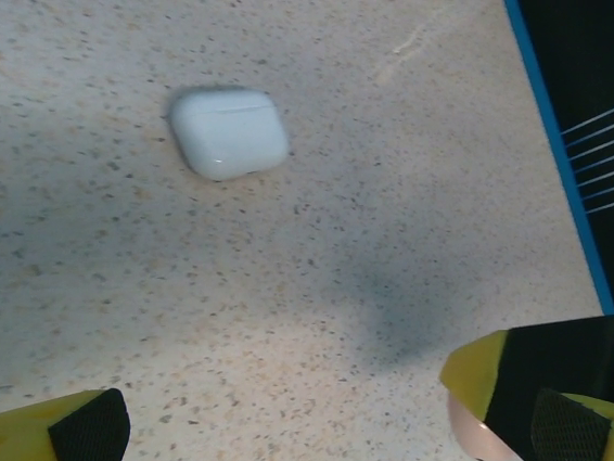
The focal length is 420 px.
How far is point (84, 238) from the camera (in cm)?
17.5
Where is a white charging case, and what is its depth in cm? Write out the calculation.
Pixel: (231, 136)
Edges: (218, 90), (240, 175)
Apparent size = sqrt((240 - 218)**2 + (175 - 90)**2) = 88 px
Actual size ~ 4.4 cm
Depth = focal length * actual size / apparent size = 420 * 4.4 / 88 = 21.0 cm
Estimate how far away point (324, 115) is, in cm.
28.1
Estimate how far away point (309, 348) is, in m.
0.228
